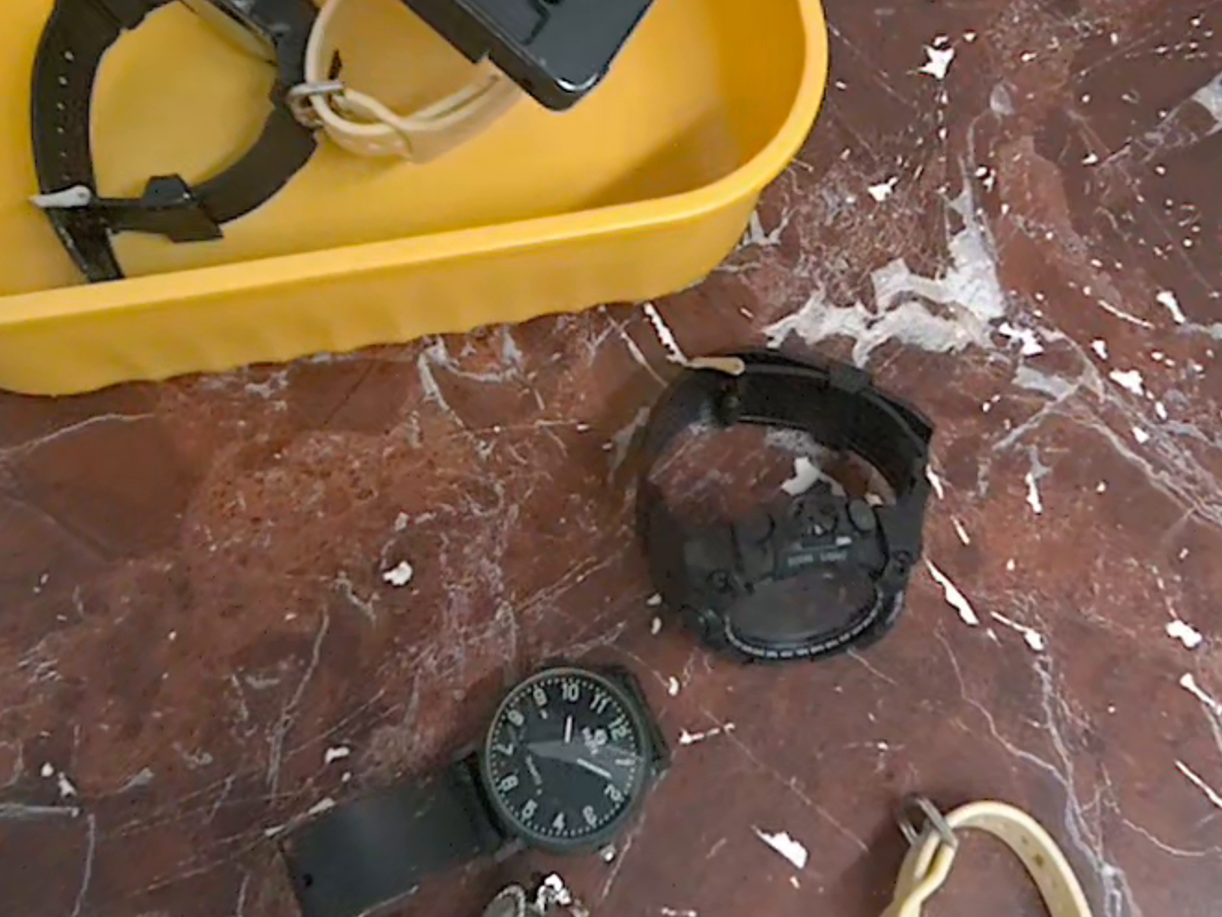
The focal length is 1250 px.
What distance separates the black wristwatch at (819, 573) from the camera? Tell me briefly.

Around 11.1 in.

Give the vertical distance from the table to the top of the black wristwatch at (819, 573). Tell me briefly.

Its top is 2.0 in up.

